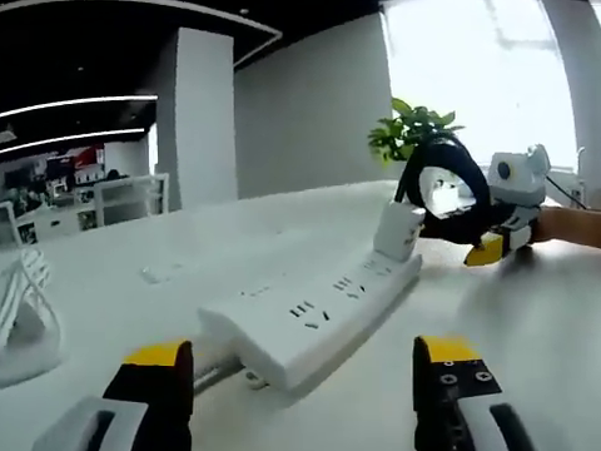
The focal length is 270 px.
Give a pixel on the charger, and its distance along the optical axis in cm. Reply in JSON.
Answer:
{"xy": [398, 229], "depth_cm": 23.2}

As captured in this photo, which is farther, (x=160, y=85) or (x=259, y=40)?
(x=259, y=40)

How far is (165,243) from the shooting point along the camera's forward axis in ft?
1.376

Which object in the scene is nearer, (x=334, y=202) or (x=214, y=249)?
(x=214, y=249)

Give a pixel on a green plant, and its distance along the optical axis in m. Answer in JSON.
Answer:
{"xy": [410, 130], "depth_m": 0.834}

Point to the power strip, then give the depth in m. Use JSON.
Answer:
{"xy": [316, 308], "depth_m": 0.163}

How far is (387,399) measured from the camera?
4.54 inches

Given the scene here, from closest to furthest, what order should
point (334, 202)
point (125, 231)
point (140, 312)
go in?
1. point (140, 312)
2. point (125, 231)
3. point (334, 202)

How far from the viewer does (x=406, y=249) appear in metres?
0.232

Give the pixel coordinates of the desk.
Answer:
(560, 331)

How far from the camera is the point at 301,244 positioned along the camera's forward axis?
37.8cm

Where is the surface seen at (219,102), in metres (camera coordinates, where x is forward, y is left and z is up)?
(2.456, 0.840, 1.282)

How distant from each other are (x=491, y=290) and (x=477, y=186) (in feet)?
0.368

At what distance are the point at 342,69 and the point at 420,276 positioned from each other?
272.2 cm

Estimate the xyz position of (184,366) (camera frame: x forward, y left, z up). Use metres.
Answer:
(0.086, 0.045, -0.056)

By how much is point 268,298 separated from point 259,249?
0.653 feet

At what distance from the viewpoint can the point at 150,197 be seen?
4.213 feet

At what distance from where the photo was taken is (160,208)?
4.383ft

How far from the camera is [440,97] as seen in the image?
6.288 feet

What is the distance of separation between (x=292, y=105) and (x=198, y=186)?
4.646 feet

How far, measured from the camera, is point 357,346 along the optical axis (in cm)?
16.2
